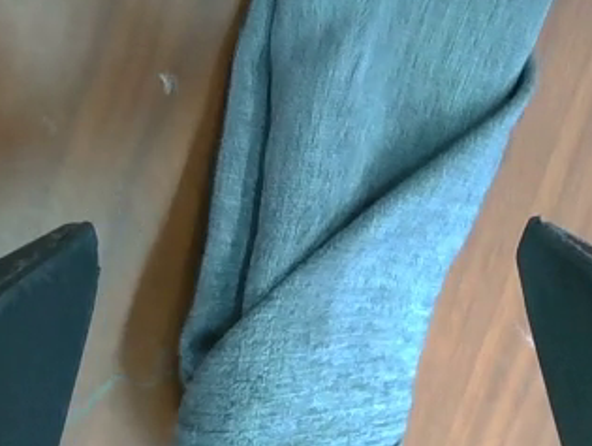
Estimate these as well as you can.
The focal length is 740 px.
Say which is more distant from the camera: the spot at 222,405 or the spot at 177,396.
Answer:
the spot at 177,396
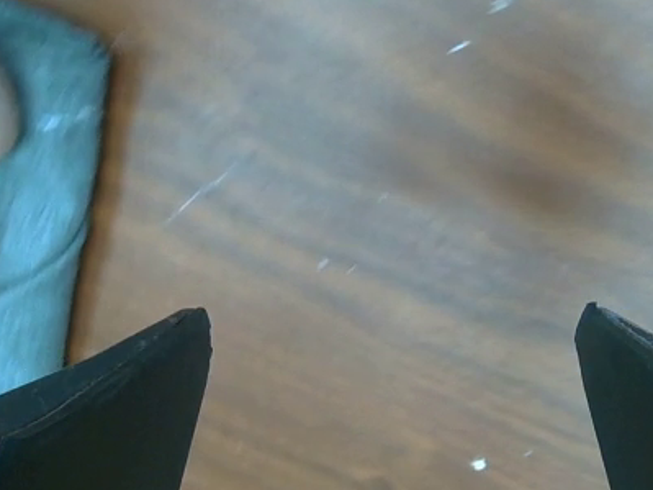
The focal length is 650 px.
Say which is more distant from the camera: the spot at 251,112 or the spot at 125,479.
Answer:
the spot at 251,112
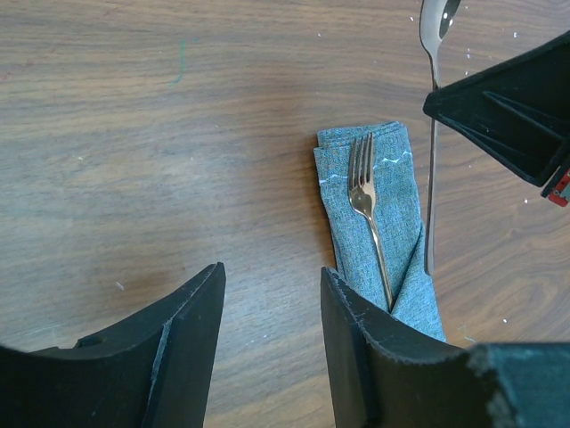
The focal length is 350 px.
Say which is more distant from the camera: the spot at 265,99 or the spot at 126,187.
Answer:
the spot at 265,99
